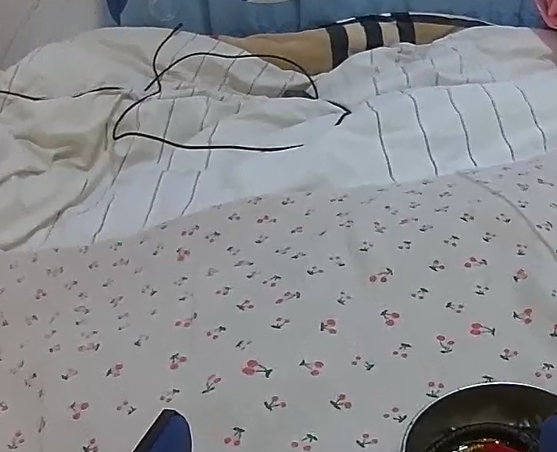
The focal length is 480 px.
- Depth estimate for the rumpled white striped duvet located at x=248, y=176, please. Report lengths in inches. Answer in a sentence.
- From the viewpoint of this photo, the rumpled white striped duvet located at x=248, y=176 is 22.4in away.
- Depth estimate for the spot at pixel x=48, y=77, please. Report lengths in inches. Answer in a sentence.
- From the viewpoint of this photo, the spot at pixel x=48, y=77 is 27.8in away.
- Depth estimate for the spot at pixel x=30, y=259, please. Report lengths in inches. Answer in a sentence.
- From the viewpoint of this photo, the spot at pixel x=30, y=259 is 19.3in away.
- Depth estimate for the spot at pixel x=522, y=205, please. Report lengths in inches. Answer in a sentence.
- From the viewpoint of this photo, the spot at pixel x=522, y=205 is 15.9in away.
